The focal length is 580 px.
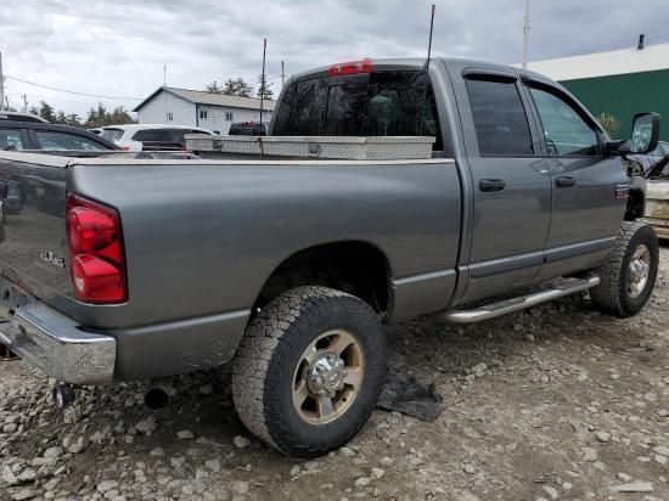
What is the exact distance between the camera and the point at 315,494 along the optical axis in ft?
8.21

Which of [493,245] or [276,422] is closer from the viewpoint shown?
[276,422]

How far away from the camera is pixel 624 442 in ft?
9.93

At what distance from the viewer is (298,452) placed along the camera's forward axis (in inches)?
104

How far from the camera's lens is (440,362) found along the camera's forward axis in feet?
13.0

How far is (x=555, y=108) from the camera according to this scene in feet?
13.7

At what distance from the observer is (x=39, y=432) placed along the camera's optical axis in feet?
9.44

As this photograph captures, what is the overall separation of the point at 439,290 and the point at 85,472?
1968 millimetres

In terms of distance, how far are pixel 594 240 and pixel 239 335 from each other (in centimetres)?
305

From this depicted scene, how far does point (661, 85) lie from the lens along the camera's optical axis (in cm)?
3476

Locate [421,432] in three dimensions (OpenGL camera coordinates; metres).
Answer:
(0.45, -0.95, -3.04)

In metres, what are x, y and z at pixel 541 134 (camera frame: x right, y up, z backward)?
(1.37, 0.77, -3.89)

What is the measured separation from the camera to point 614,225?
14.9 ft

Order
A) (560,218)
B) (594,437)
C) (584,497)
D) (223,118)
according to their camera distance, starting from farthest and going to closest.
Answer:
(223,118)
(560,218)
(594,437)
(584,497)

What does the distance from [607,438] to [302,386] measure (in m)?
1.65

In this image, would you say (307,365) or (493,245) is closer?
(307,365)

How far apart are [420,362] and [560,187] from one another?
147cm

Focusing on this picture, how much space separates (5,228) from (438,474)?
7.40 feet

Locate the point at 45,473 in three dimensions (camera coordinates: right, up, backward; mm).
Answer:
(-1290, -997, -2547)

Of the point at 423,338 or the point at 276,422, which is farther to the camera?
the point at 423,338

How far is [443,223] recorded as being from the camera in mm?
3076

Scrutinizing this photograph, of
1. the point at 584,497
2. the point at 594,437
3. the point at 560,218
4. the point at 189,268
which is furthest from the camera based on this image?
the point at 560,218

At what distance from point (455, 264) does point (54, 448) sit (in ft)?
7.37
